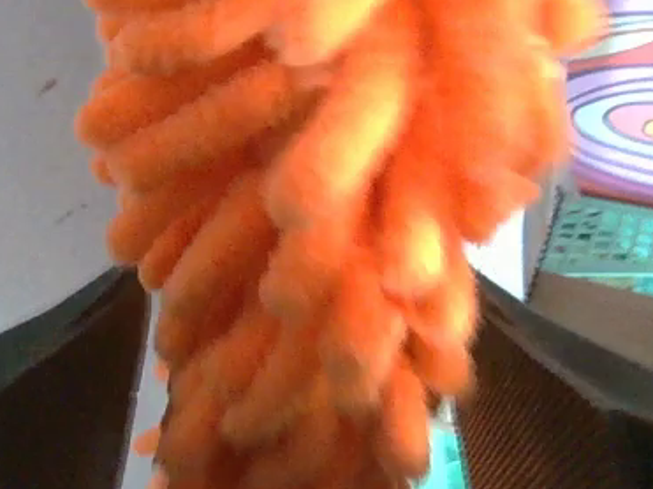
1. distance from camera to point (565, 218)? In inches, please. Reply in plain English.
Point (565, 218) sits about 33.0 in away.
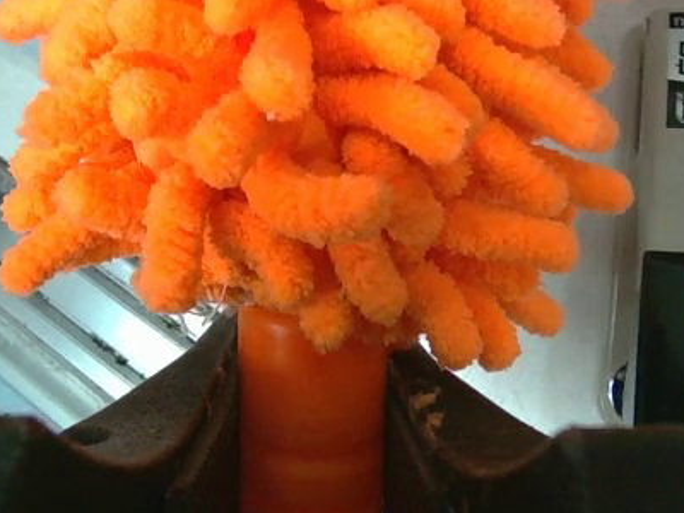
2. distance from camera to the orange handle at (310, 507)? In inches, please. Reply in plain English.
The orange handle at (310, 507) sits about 4.1 in away.
